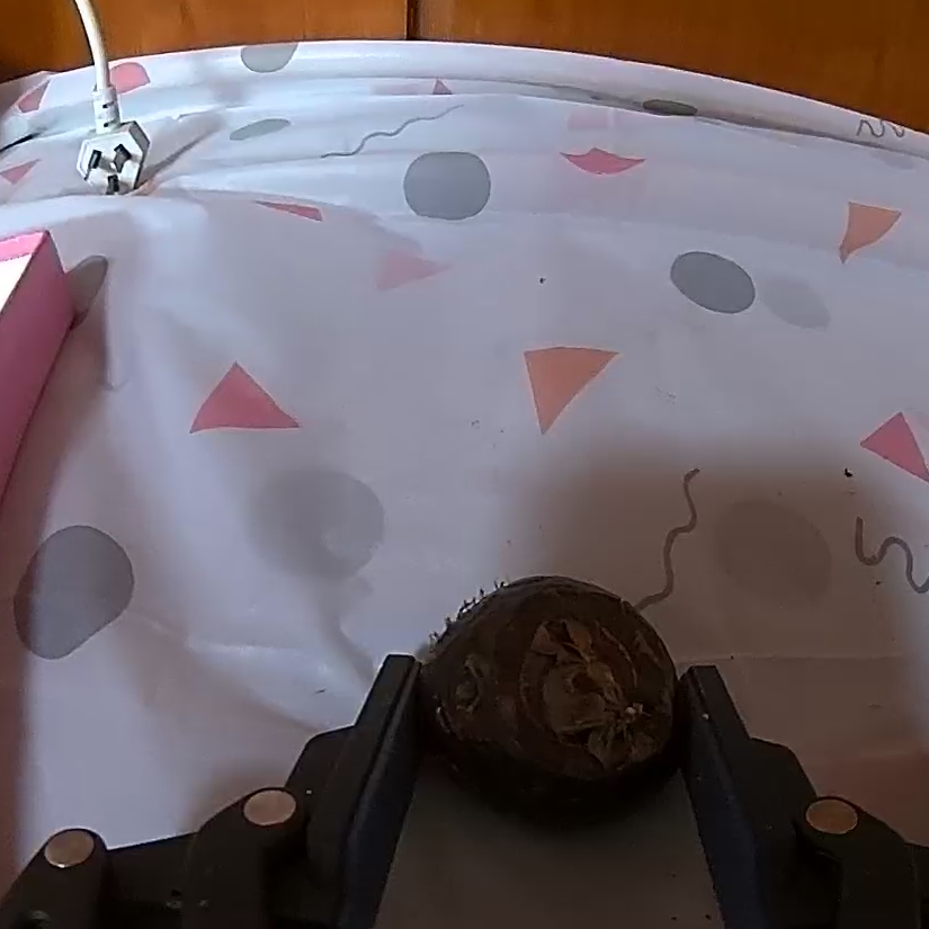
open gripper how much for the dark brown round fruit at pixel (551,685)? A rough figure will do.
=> 40 millimeters.
